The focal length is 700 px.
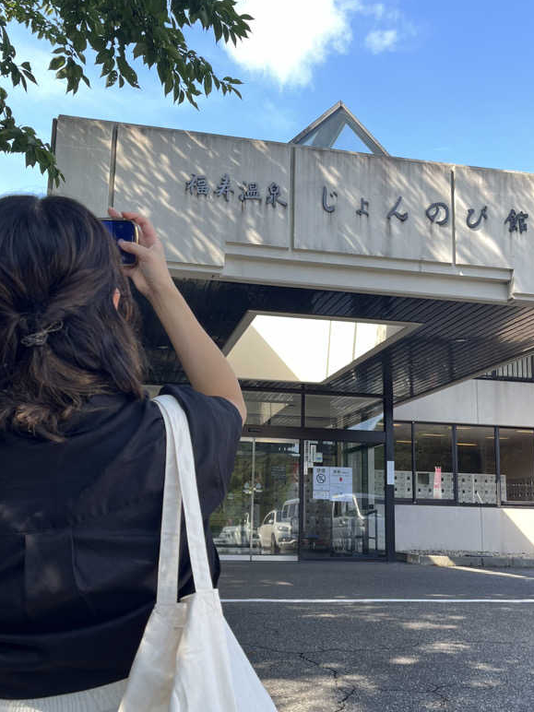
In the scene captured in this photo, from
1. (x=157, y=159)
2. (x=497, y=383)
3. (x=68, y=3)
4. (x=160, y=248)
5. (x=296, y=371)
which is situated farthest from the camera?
(x=497, y=383)

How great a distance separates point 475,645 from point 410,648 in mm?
554

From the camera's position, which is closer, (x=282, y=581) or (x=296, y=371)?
(x=282, y=581)

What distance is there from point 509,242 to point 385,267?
1.45m

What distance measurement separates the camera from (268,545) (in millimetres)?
13308

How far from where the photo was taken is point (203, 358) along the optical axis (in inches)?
47.7

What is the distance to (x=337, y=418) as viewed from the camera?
1400 centimetres

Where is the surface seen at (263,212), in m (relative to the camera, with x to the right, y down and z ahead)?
(-0.04, -1.51, 7.43)

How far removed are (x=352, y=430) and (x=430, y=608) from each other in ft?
21.7

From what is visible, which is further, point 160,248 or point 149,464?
point 160,248

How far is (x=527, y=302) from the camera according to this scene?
7943 mm

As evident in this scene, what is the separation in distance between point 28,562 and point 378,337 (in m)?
9.62

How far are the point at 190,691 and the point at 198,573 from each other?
14cm

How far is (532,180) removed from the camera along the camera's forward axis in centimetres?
796

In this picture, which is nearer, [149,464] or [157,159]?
[149,464]

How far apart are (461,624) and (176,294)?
5793mm

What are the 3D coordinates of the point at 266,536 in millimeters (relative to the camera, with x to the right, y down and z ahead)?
(-17, 3454, 13313)

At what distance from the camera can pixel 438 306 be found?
8534 millimetres

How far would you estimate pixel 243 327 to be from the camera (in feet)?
32.4

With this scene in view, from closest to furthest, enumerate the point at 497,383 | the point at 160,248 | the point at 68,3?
the point at 160,248, the point at 68,3, the point at 497,383

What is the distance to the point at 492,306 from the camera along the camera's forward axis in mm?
8421

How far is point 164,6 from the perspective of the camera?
428 centimetres

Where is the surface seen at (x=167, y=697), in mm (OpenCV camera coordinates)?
(-129, 442, 894)
